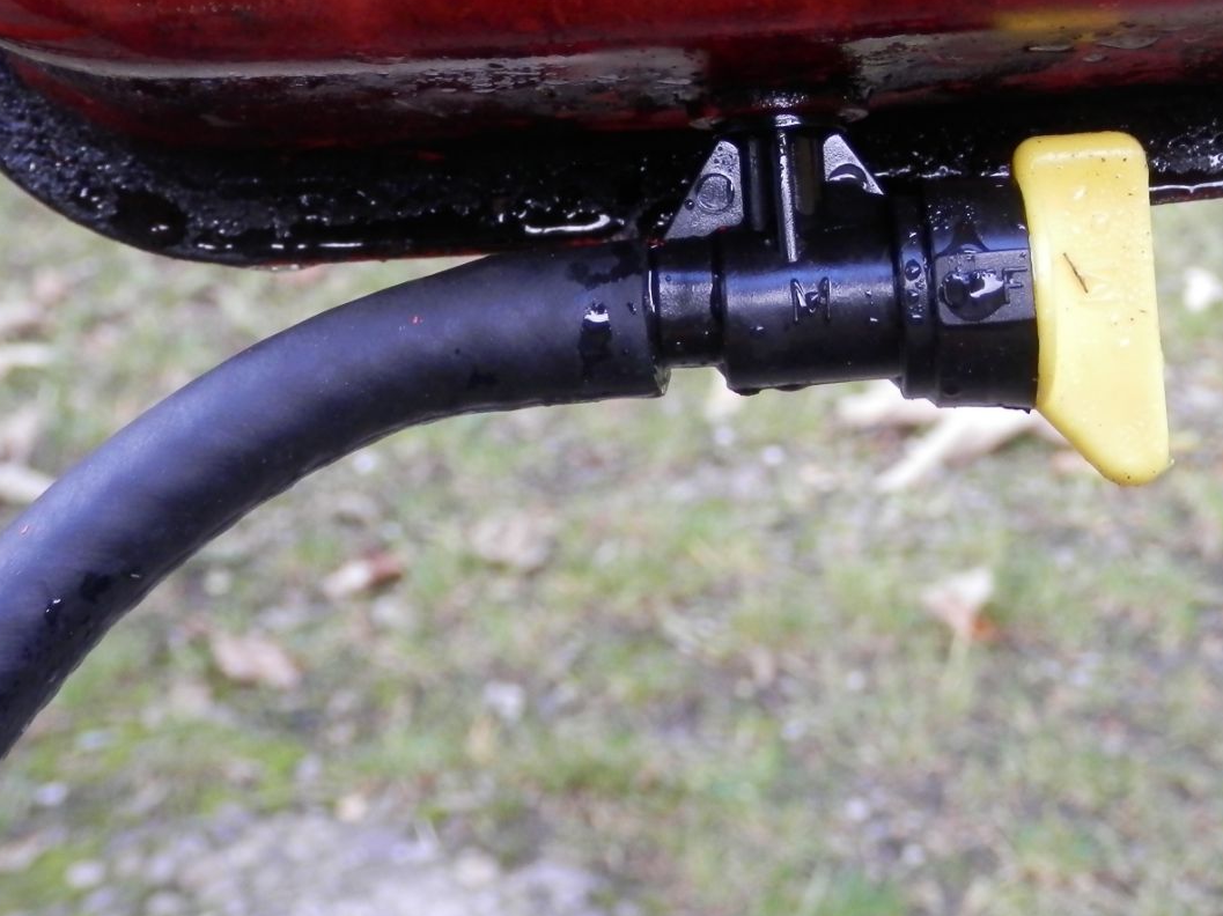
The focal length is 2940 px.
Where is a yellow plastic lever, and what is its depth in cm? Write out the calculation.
Position in the image: (1097, 302)
Opposite edges: (1075, 138), (1120, 484)
Span in pixels = sqrt((1120 - 1075)^2 + (484 - 138)^2) = 349 px
Actual span ≈ 3.3 cm
Depth = focal length * actual span / span in pixels = 2940 * 3.3 / 349 = 27.8 cm
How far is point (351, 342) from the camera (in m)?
0.28
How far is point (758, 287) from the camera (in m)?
0.28
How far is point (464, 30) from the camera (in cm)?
25.7
